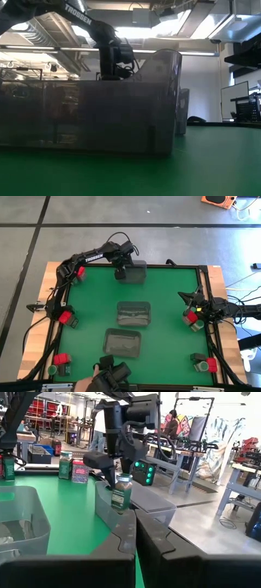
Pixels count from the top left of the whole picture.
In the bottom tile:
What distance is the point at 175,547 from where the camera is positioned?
6.4 cm

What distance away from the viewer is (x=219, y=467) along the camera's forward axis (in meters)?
4.582

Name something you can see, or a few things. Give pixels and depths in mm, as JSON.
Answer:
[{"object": "small green-lidded spice jar", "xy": [121, 491], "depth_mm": 487}]

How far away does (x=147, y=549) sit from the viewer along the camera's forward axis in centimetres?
7.6

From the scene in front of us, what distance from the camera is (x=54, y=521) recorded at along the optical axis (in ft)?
1.394

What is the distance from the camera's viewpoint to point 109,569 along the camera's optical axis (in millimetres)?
34

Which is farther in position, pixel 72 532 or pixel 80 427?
pixel 80 427

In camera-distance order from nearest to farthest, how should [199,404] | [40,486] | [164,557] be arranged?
[164,557] < [40,486] < [199,404]

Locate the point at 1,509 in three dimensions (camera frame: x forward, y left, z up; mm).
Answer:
(362, 283, -43)

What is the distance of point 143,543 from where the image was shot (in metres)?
0.082

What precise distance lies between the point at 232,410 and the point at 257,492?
281.7cm

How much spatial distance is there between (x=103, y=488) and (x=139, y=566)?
246mm

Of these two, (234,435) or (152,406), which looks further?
(234,435)

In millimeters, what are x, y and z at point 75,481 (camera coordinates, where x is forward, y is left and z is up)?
(701, 225, 33)

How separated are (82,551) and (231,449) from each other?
4.892 metres

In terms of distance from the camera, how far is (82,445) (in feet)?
14.794

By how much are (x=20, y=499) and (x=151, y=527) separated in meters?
0.391

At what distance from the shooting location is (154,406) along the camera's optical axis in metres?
0.397
